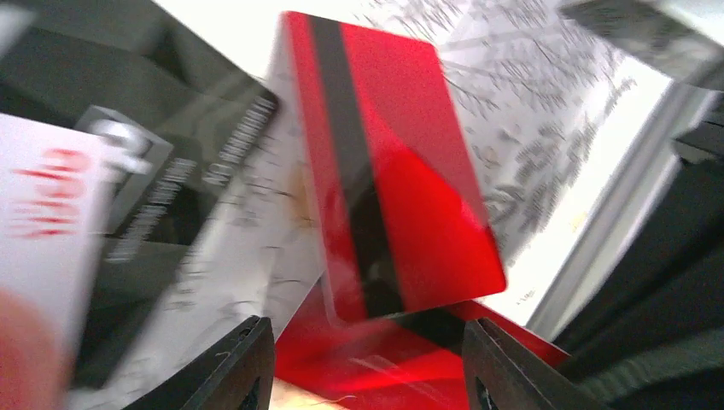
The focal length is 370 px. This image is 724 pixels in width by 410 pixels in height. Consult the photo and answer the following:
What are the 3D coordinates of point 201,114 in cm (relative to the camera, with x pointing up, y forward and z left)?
(2.3, 9.3, 4.1)

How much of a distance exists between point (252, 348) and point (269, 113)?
0.061 metres

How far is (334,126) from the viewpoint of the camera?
0.094m

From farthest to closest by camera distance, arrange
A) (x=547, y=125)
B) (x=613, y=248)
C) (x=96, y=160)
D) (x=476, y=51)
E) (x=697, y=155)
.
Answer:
(x=613, y=248), (x=547, y=125), (x=476, y=51), (x=697, y=155), (x=96, y=160)

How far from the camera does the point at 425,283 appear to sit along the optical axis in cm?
9.0

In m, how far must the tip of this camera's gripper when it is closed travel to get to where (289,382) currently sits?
0.032

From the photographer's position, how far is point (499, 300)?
15.4 cm

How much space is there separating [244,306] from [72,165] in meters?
0.053

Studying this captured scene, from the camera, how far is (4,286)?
0.075 m

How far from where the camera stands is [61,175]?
0.259 feet

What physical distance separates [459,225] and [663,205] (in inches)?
2.14

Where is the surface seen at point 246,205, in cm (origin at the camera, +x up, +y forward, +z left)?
(0.0, 10.1, 3.2)

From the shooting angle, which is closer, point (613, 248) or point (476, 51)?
point (476, 51)

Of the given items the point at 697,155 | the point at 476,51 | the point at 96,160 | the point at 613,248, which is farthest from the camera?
the point at 613,248

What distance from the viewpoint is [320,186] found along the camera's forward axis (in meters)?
0.088

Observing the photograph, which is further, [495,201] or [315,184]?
[495,201]

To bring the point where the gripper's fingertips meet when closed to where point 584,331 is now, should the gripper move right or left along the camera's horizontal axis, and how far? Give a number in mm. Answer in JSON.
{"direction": "right", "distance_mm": 58}

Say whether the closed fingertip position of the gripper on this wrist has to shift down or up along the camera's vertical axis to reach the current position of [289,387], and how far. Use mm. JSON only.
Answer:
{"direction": "down", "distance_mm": 20}

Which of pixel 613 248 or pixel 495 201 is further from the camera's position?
pixel 613 248

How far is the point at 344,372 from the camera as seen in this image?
0.365 feet

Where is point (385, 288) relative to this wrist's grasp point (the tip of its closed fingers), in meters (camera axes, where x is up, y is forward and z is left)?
(0.015, -0.010, -0.003)

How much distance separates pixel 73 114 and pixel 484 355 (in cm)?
10.6

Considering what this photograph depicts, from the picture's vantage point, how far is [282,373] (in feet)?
0.350

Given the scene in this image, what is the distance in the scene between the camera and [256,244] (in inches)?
4.06

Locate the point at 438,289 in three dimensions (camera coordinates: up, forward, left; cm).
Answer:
(-2.1, 9.0, -1.8)

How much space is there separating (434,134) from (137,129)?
0.077 meters

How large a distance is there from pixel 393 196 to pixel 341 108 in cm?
2.7
